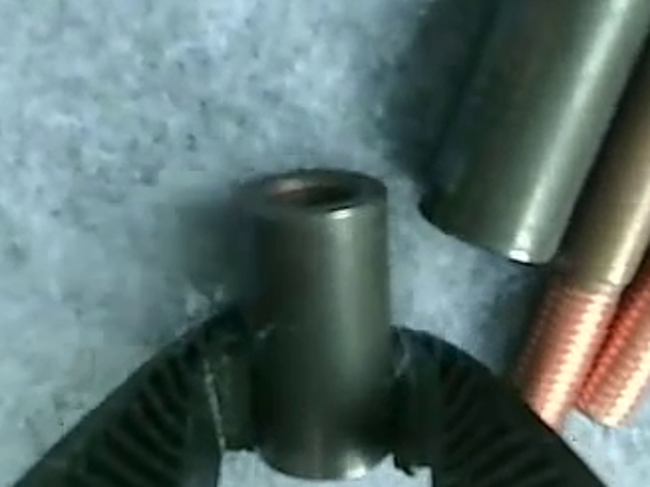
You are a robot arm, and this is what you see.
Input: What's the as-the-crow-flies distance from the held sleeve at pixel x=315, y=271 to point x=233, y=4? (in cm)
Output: around 3.4 cm
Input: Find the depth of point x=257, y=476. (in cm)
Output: around 12.9 cm
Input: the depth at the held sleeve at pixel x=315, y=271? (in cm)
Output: around 9.9 cm
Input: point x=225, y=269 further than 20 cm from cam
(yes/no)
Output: no
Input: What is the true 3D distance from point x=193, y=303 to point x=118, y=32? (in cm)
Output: around 3.6 cm
